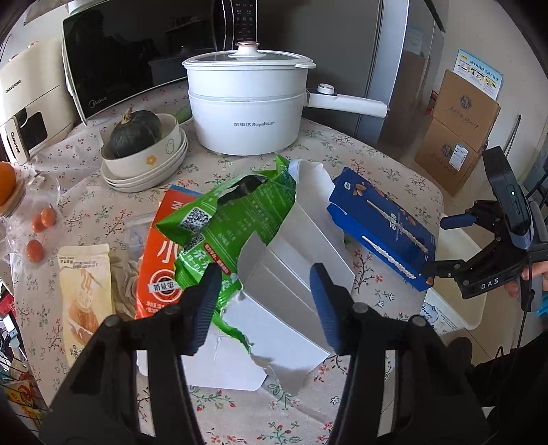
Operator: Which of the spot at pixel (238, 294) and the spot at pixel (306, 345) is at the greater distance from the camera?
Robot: the spot at pixel (306, 345)
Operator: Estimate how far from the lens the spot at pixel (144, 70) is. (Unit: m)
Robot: 0.306 metres
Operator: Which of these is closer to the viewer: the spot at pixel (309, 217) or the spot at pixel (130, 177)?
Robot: the spot at pixel (309, 217)
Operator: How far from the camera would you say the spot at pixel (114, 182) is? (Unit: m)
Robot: 0.279 metres
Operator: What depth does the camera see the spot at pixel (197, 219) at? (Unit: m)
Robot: 0.125 metres
